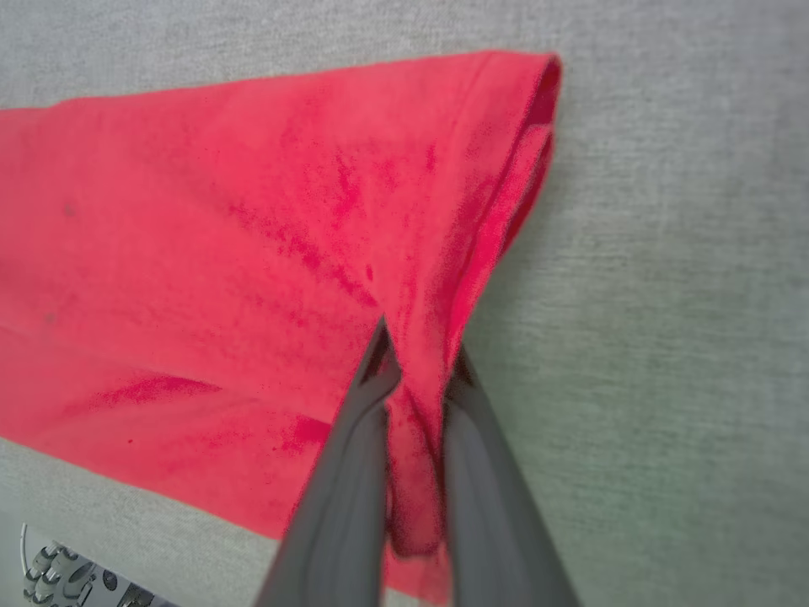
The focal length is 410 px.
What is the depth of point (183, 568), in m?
0.16
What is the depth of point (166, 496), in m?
0.16
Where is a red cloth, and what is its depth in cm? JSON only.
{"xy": [151, 249], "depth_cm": 14.3}
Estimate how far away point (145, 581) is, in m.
0.17
